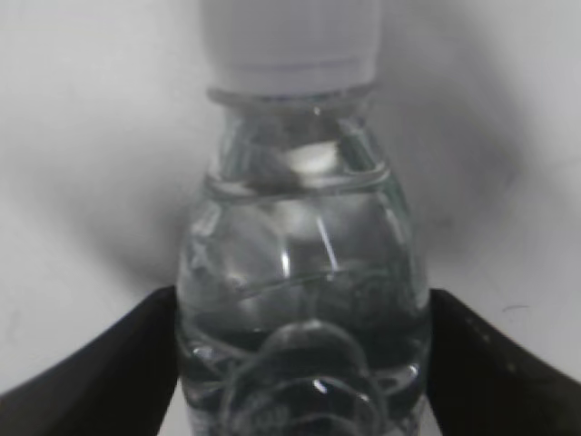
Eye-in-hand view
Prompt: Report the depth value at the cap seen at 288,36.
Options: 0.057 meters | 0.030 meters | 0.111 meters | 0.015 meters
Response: 0.111 meters

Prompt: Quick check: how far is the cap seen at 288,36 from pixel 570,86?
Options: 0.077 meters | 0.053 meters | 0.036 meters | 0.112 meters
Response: 0.077 meters

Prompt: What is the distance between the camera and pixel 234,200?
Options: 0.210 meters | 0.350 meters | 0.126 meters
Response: 0.126 meters

